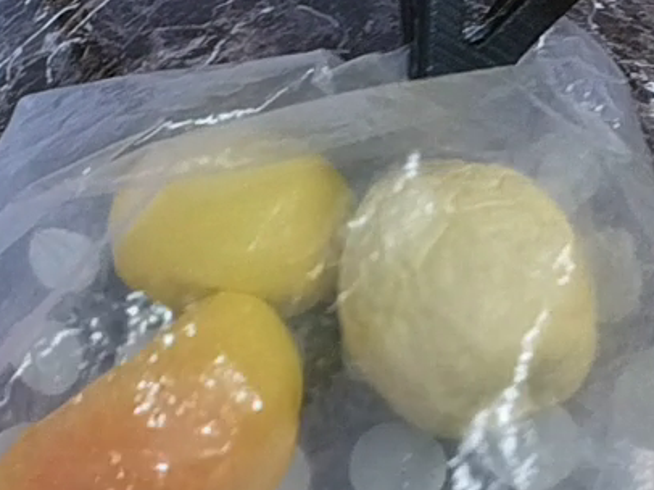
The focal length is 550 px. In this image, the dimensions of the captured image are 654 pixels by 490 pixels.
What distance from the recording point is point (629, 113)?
9.38 inches

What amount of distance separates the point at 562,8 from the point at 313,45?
200mm

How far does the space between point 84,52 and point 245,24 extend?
0.381 ft

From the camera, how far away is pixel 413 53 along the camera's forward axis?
4.89 inches

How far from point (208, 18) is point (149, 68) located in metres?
0.06

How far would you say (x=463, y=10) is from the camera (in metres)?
0.12

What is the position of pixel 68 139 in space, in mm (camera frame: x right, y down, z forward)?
(-138, -58, 271)

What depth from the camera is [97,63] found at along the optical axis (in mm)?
330

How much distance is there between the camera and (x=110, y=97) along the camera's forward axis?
0.29 m

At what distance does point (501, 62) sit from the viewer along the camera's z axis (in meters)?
0.12

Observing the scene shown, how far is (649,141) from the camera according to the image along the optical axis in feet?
0.76

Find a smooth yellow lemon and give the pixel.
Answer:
[231,226]

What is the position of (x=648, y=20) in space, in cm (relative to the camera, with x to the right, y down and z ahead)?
(20.7, -15.3, 30.1)

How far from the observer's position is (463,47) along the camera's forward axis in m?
0.12

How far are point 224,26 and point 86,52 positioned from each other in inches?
3.97
